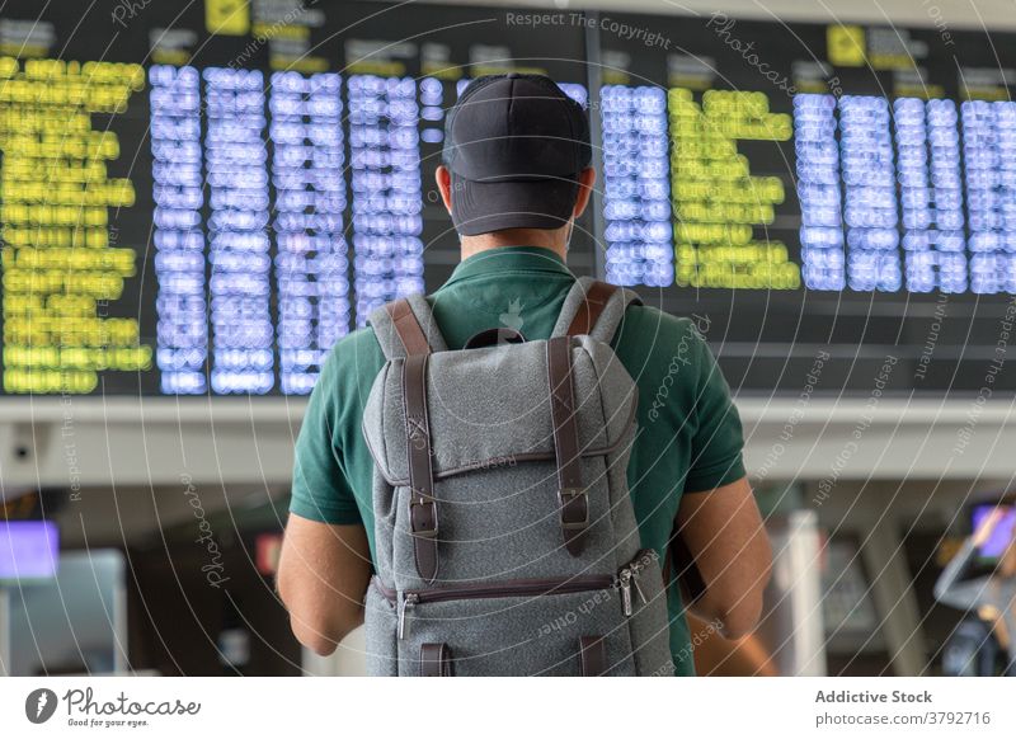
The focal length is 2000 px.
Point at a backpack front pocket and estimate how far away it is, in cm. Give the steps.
Position in the image: (520, 627)
Edges: (395, 627), (631, 625)
Size in the image = sqrt((631 - 395)^2 + (627 - 625)^2) = 236 px
Real size: about 26.2 cm
Distance from the camera = focal length * real size / size in the image = 2000 * 26.2 / 236 = 222.0 cm
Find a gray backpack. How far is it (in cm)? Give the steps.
Position in the image: (508, 503)
Edges: (489, 332), (527, 674)
Size in the image = sqrt((527 - 489)^2 + (674 - 332)^2) = 344 px
Real size: about 38.2 cm
Distance from the camera = focal length * real size / size in the image = 2000 * 38.2 / 344 = 222.1 cm
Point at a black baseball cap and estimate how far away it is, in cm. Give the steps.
Position in the image: (514, 154)
Edges: (497, 230), (532, 75)
Size in the image = sqrt((532 - 497)^2 + (230 - 75)^2) = 159 px
Real size: about 18.9 cm
Distance from the camera = focal length * real size / size in the image = 2000 * 18.9 / 159 = 237.7 cm
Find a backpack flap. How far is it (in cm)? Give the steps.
Position in the image: (498, 408)
Edges: (363, 426), (633, 390)
Size in the image = sqrt((633 - 363)^2 + (426 - 390)^2) = 272 px
Real size: about 30.0 cm
Distance from the camera = focal length * real size / size in the image = 2000 * 30.0 / 272 = 220.6 cm
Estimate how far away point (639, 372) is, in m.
2.28
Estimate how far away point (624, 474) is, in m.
2.23
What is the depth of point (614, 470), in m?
2.21
